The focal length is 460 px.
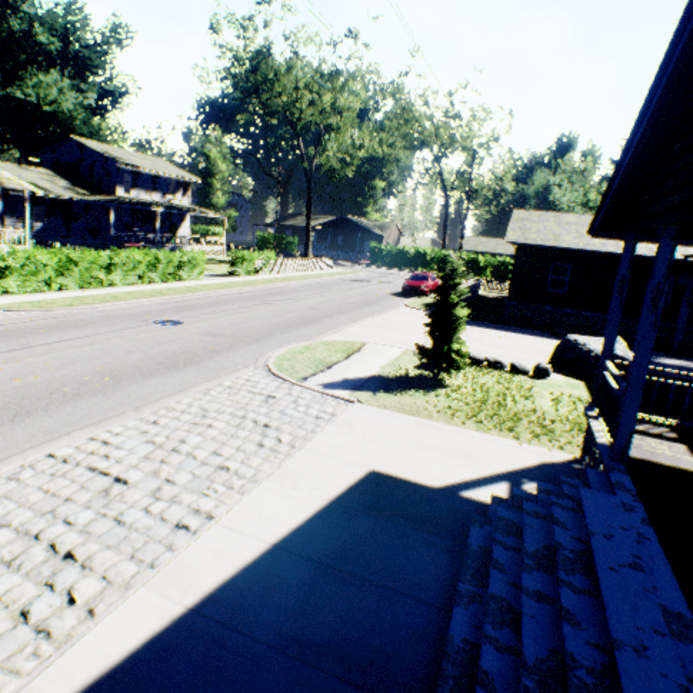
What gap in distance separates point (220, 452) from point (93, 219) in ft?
135

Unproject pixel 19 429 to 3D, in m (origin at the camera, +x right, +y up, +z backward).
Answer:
(-5.69, -1.41, -8.11)

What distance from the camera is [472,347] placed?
1831cm

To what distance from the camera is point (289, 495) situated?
7.06 m

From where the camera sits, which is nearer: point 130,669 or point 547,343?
point 130,669

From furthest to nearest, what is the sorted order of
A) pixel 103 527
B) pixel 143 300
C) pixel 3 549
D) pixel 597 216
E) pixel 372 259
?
pixel 372 259 → pixel 143 300 → pixel 597 216 → pixel 103 527 → pixel 3 549

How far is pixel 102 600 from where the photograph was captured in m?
4.88

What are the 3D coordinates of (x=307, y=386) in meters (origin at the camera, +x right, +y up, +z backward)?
(-0.96, -0.96, -11.55)

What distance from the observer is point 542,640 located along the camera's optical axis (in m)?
4.09

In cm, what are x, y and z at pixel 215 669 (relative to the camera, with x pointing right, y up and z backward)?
(-118, -288, -430)

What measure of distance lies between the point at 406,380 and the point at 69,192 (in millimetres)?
38092

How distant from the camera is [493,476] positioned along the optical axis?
27.1ft

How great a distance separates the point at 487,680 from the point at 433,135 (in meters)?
72.7

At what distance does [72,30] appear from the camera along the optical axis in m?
54.6

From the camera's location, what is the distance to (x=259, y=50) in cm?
3484

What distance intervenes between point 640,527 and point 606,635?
5.60 feet

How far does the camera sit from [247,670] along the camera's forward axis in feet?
14.2

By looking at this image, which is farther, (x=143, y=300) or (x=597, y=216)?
(x=143, y=300)

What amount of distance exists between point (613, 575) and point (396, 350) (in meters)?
12.0

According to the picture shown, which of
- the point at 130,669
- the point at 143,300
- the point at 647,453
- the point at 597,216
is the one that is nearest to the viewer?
the point at 130,669

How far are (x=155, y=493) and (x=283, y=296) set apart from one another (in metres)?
20.4

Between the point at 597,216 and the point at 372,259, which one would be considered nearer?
the point at 597,216

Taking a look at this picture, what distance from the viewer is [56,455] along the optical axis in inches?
291
